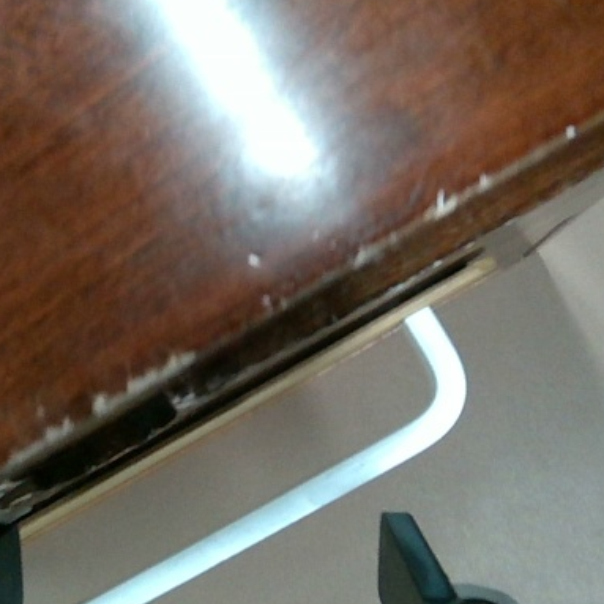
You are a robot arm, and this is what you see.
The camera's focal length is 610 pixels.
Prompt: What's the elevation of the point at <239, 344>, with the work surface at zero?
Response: ~0 mm

